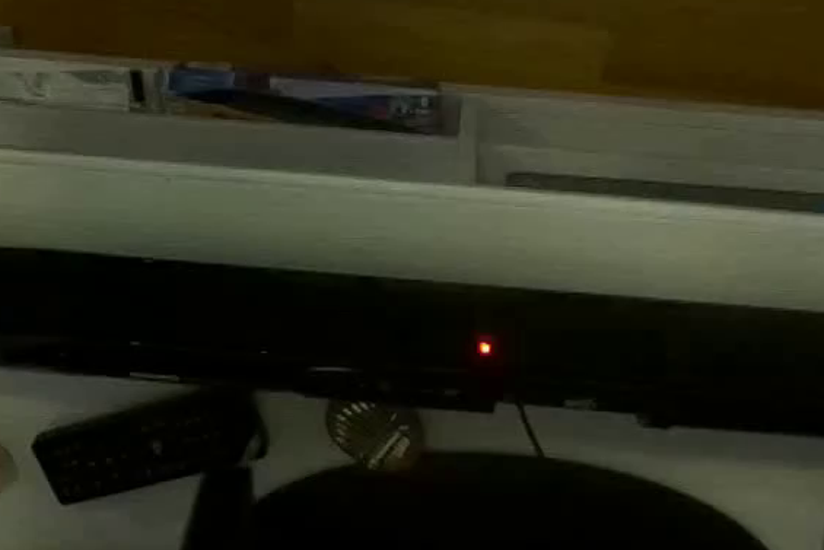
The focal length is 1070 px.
Give your best guess for how wide the remote seen at (142, 447) is.
Approximately 60 millimetres
What depth does the camera see the cabinet seen at (134, 213) at?
Approximately 676 millimetres
What's the depth of the remote seen at (142, 447) in this frame?
Approximately 736 millimetres
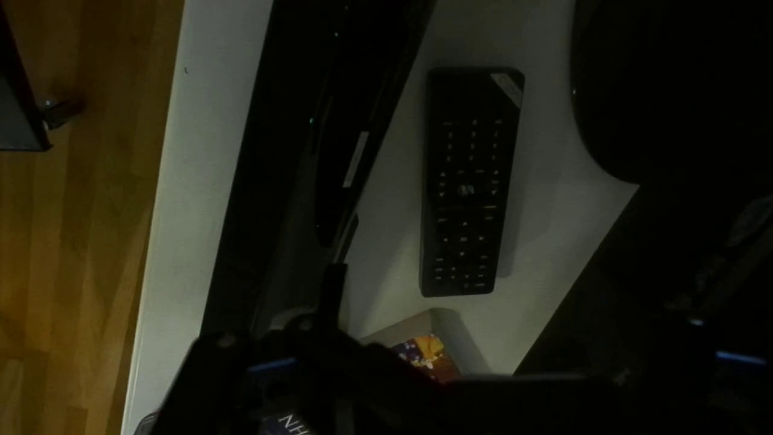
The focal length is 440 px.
What depth does the camera see the remote seen at (468, 181) at?
Approximately 279 millimetres
What's the depth of the white stand seen at (199, 90) in this frame?
Approximately 253 millimetres
